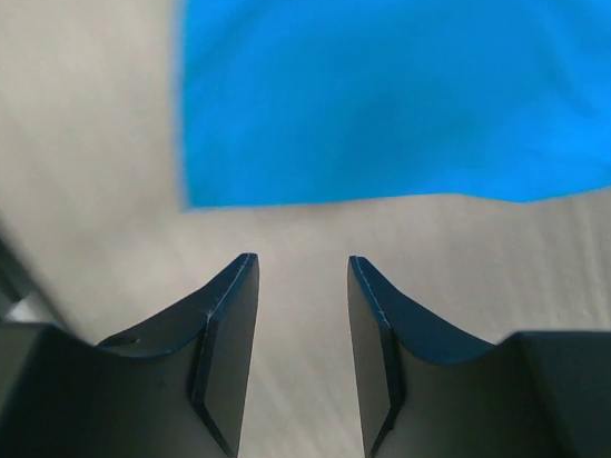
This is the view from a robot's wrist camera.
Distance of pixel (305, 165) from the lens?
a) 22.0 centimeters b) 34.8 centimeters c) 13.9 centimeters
a
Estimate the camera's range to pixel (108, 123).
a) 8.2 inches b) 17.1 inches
a
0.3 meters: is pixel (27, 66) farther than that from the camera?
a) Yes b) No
b
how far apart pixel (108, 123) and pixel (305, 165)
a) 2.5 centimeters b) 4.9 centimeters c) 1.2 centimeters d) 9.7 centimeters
d
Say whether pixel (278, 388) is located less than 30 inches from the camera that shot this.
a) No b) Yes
b
